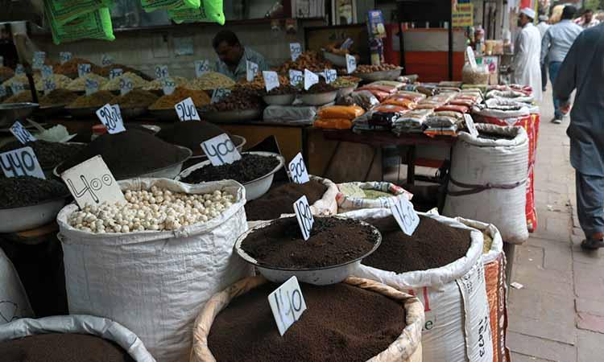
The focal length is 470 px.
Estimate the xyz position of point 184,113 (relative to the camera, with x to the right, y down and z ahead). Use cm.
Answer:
(-65, -38, 259)

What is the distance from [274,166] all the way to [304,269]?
31.3 inches

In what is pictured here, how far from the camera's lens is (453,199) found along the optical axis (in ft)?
8.41

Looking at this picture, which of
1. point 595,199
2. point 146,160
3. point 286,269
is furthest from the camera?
point 595,199

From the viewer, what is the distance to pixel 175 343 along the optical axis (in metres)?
1.24

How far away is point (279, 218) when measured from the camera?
59.2 inches

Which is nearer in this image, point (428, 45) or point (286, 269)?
point (286, 269)

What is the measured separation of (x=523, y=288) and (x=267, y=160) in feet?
5.76

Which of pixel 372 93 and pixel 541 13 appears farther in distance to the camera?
pixel 541 13

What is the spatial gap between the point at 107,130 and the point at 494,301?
81.1 inches

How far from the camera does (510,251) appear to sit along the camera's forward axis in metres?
2.66

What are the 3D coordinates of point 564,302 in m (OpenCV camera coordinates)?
(1.43, 0.66, 2.55)

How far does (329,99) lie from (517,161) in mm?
1154

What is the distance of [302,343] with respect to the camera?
3.40 feet

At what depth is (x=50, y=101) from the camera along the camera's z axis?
378 cm

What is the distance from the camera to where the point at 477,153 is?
239 cm

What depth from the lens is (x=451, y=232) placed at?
1492 millimetres

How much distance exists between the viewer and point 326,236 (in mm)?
1309

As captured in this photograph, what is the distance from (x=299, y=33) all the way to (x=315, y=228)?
4.22 m

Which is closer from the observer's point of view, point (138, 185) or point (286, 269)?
point (286, 269)

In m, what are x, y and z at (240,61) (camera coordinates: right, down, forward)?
(-0.60, -1.16, 4.57)

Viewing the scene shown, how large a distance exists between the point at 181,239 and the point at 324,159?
1.83 metres

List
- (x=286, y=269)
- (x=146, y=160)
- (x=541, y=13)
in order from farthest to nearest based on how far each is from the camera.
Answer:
(x=541, y=13) → (x=146, y=160) → (x=286, y=269)
